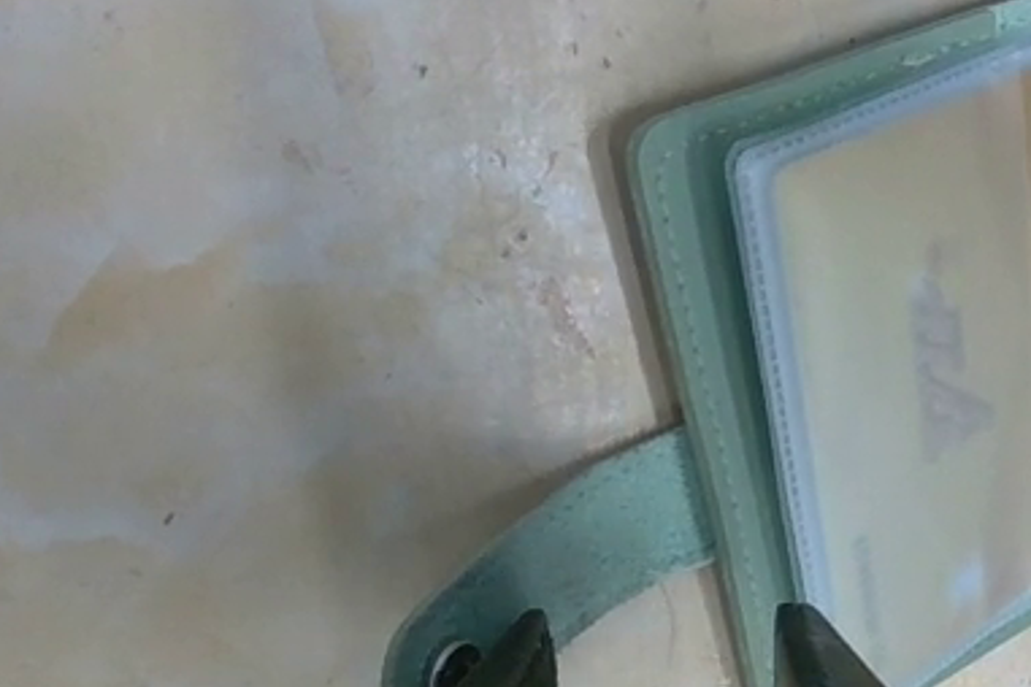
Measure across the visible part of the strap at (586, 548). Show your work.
Actual span ~ 4.9 cm
Endpoints: (386, 665), (697, 484)
Apparent span = sqrt((697 - 386)**2 + (665 - 484)**2) = 360 px
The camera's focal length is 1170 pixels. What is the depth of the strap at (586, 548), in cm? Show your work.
Depth = focal length * actual span / apparent span = 1170 * 4.9 / 360 = 15.9 cm
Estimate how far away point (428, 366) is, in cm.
14.3
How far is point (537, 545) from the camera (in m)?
0.156
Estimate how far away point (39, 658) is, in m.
0.133
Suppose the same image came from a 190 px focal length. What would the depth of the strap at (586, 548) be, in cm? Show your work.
Depth = focal length * actual span / apparent span = 190 * 4.9 / 360 = 2.6 cm
